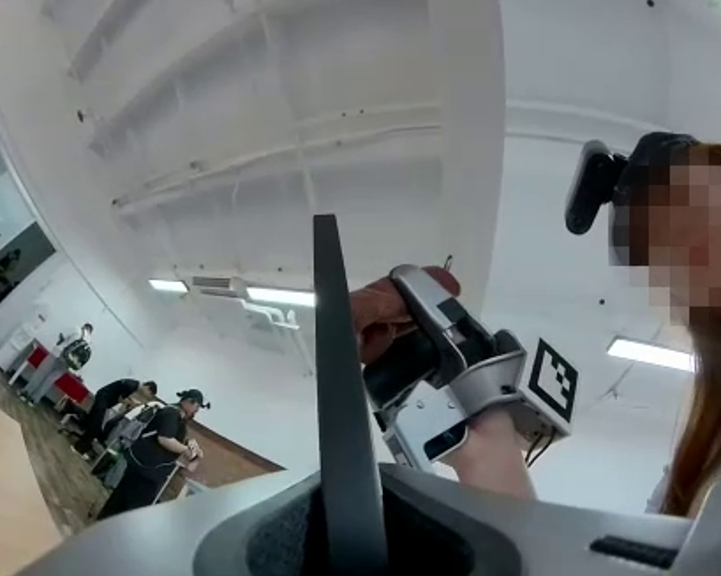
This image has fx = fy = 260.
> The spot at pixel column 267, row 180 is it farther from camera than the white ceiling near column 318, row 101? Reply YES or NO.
YES.
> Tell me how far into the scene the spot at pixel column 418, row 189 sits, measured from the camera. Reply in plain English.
The z-distance from the camera to the spot at pixel column 418, row 189 is 236 cm.
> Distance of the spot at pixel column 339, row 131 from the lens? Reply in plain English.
Looking through the camera, the spot at pixel column 339, row 131 is about 228 cm away.
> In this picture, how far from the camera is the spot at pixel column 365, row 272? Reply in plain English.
From the lens, the spot at pixel column 365, row 272 is about 313 cm away.
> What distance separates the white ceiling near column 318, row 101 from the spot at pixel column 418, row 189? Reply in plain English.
The distance from the white ceiling near column 318, row 101 to the spot at pixel column 418, row 189 is 119 cm.
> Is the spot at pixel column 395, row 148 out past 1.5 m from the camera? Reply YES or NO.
YES.
